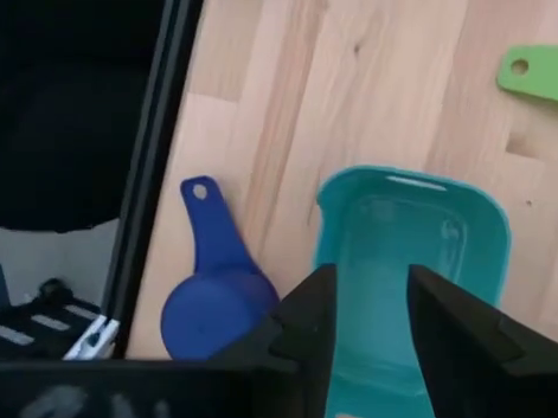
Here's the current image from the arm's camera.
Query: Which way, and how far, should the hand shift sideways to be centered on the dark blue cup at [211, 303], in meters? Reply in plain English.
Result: The left/right displacement of the dark blue cup at [211, 303] relative to the tool tip is 0.092 m to the left.
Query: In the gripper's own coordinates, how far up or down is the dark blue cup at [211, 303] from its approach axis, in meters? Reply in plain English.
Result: The up/down offset of the dark blue cup at [211, 303] from the tool axis, in the gripper frame, is 0.086 m down.
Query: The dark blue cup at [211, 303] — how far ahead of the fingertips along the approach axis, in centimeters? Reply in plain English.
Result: Depth-wise, along the approach, the dark blue cup at [211, 303] lies in front of the fingers by 11.5 cm.
